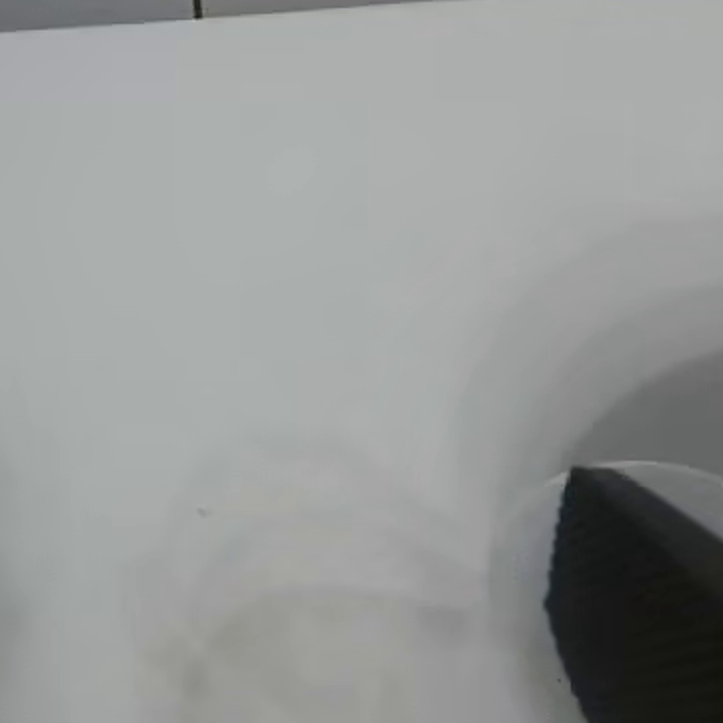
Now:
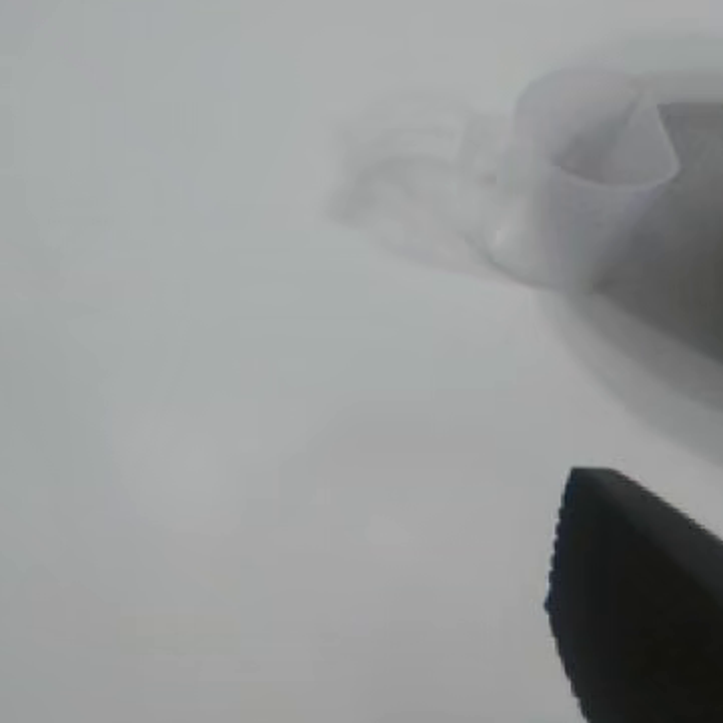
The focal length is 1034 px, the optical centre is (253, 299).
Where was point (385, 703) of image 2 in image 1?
out of view
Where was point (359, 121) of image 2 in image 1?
[210, 579]
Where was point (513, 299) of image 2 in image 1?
out of view
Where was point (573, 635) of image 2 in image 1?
on the gripper
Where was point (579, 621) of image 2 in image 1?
on the gripper
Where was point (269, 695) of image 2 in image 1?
out of view
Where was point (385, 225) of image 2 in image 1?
out of view
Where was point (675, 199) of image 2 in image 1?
out of view
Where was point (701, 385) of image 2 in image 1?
out of view
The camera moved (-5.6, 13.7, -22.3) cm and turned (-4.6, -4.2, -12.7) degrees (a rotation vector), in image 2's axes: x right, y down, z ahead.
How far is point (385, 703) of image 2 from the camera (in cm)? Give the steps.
In image 1: out of view, so can't triangulate
Depth by eye ≈ 35.4 cm
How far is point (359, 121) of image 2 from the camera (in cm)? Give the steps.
In image 1: (210, 579)
Lens distortion: small
With the camera's turn undone = (210, 579) rotated by (4.6, 4.2, 12.7) degrees = (235, 484)
Disparity in y = 484 - 121 = 363 px
Pixels from centre = 484 - 299 = 185 px
Depth = (focal length × move down - pixels from centre × move ahead) / disparity = (1034 × 13.7 - 185 × (-22.3)) / 363 = (14165.8 - (-4125.5)) / 363 = 18291.3 / 363 = 50.4 cm
